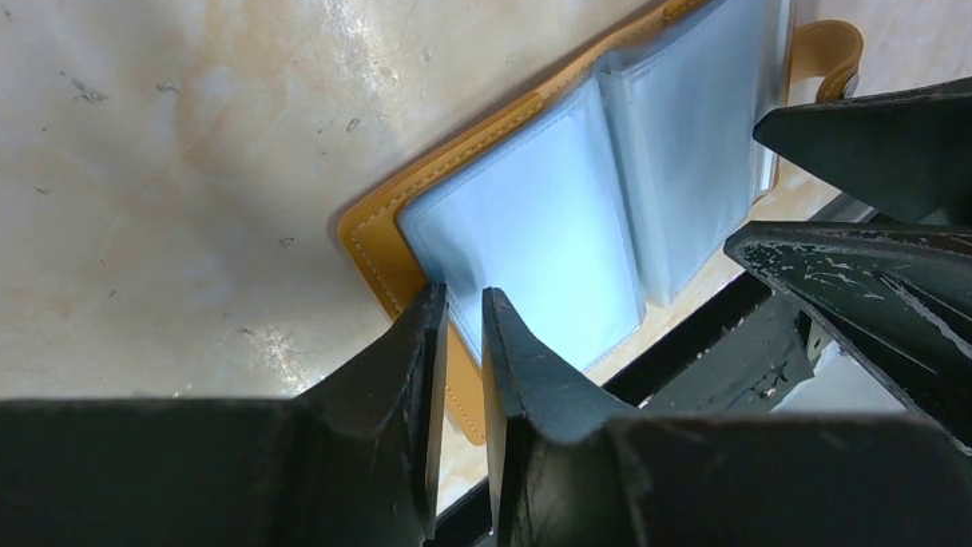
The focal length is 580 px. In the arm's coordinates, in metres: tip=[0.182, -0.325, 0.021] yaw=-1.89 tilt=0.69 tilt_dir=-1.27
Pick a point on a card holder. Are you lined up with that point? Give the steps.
Card holder: pixel (826, 40)
Spot straight below the gripper: (458, 301)
Error right in the image: about 0.139 m
Error up in the image: about 0.054 m
Image right, in the arm's axes = (cos(yaw), sin(yaw)) = (cos(-1.89), sin(-1.89)) = (-0.314, -0.949)
Image up, in the arm's axes = (-sin(yaw), cos(yaw)) = (0.949, -0.314)
Move = error right * image right + error up * image up = 0.139 * (-0.314, -0.949) + 0.054 * (0.949, -0.314) = (0.008, -0.149) m
Target = tip + move = (0.182, -0.325) + (0.008, -0.149) = (0.190, -0.474) m
Length of the move = sqrt(0.008^2 + (-0.149)^2) = 0.149 m
Lined up (within 0.02 m)? 0.149 >= 0.02, so no
